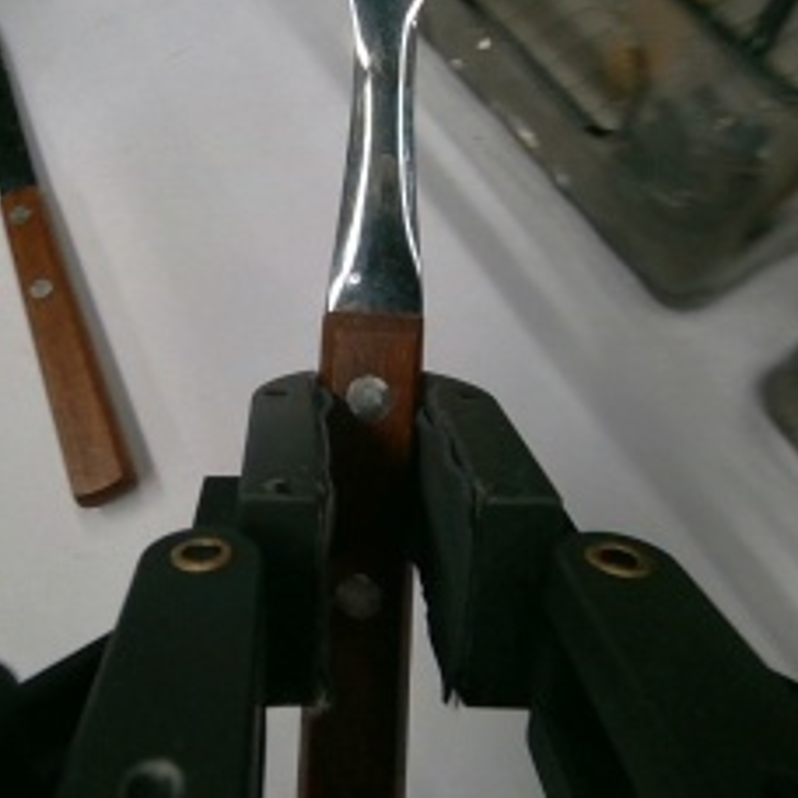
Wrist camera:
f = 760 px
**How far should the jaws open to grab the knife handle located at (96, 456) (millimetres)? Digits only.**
15

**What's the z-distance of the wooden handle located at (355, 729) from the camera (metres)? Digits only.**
0.09

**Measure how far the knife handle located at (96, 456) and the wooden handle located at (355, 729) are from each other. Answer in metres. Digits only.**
0.11

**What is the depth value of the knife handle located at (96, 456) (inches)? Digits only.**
7

